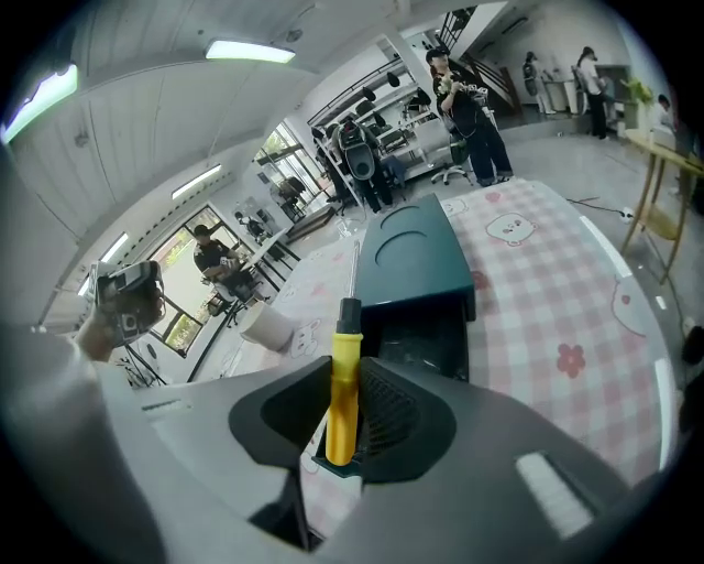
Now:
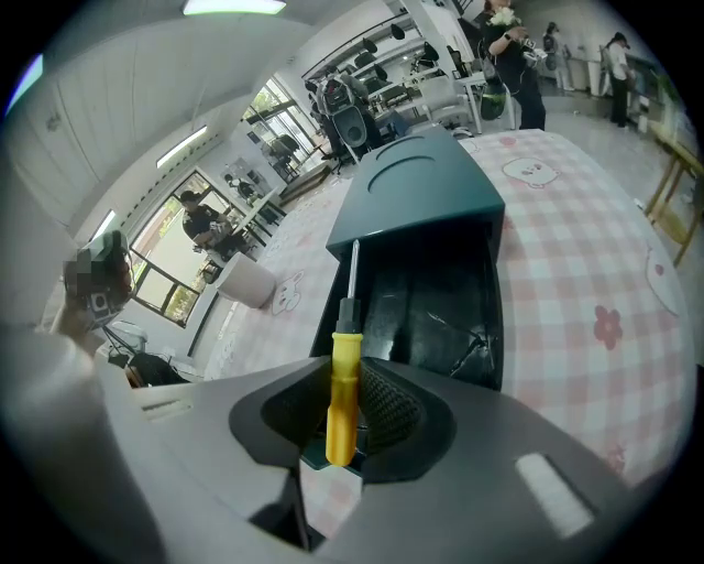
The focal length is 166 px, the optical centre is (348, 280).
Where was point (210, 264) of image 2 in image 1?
[216, 297]
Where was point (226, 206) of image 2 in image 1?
[234, 241]
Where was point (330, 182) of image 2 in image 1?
[334, 223]
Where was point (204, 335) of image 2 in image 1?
[204, 367]
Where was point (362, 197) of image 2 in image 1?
[371, 268]
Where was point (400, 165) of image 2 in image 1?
[400, 238]
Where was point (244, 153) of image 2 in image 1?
[254, 193]
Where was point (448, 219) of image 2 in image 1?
[433, 295]
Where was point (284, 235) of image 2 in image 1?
[298, 282]
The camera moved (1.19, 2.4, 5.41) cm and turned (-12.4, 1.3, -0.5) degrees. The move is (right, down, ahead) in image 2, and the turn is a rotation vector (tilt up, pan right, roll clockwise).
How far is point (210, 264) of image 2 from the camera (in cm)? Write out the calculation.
Same point in image 1: (216, 297)
Lens distortion: too large to triangulate
Estimated depth: about 336.2 cm
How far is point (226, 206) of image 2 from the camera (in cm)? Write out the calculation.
Same point in image 1: (234, 241)
Lens distortion: too large to triangulate
Estimated depth: about 428.0 cm
